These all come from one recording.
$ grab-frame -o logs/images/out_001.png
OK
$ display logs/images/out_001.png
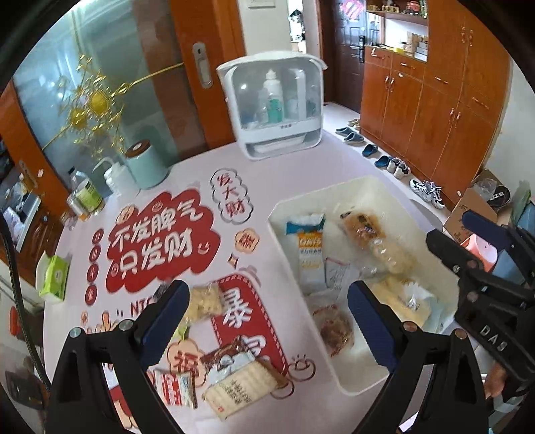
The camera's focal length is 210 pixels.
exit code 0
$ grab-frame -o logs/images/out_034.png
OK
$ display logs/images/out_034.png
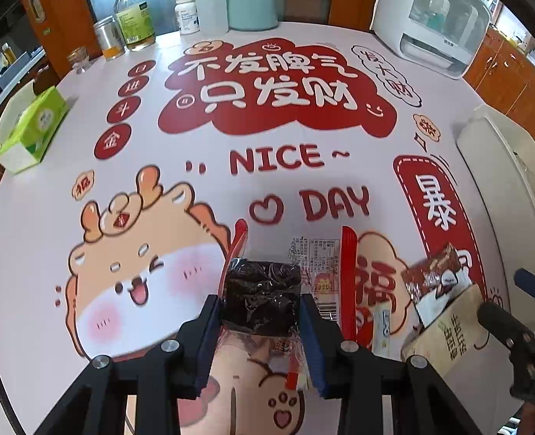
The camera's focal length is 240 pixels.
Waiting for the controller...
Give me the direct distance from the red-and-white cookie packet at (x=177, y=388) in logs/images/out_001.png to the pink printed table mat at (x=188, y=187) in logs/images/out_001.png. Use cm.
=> approx. 50.2 cm
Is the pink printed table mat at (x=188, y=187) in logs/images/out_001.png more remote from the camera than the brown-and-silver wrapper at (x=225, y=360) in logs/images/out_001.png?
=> yes
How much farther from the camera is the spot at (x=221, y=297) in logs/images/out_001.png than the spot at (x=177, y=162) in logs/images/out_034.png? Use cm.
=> 10.7 cm
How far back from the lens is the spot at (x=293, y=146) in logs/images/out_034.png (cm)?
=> approx. 23.8 cm
